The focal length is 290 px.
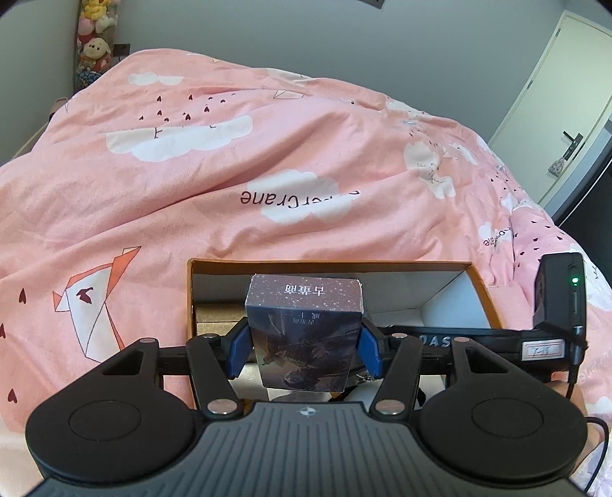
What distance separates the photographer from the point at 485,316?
26.9 cm

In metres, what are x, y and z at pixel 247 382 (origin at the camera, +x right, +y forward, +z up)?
(-0.050, 0.222, -0.107)

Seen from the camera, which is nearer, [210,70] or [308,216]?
[308,216]

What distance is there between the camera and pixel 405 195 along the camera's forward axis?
1.450 ft

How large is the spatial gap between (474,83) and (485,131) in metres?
0.518

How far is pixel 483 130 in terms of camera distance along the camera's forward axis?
6.534 feet

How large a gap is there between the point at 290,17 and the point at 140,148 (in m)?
1.597

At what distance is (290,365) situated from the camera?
133 mm

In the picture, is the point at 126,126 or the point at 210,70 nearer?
the point at 126,126

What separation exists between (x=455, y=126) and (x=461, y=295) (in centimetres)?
110.8

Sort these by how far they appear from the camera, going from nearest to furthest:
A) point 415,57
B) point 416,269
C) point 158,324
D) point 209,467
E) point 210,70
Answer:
point 209,467
point 158,324
point 416,269
point 210,70
point 415,57

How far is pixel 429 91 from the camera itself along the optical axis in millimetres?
1725

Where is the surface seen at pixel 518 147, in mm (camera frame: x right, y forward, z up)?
(1773, 1779, 912)

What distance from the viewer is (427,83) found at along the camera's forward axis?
1670 mm

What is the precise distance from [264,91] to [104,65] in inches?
60.56

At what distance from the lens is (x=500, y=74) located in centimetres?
154.5

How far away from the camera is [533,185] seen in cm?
167.1

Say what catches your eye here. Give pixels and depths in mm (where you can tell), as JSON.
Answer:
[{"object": "door", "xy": [551, 99]}, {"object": "pink bed cover", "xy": [230, 161], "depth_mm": 341}, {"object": "orange-rimmed box", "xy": [329, 266], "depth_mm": 228}]
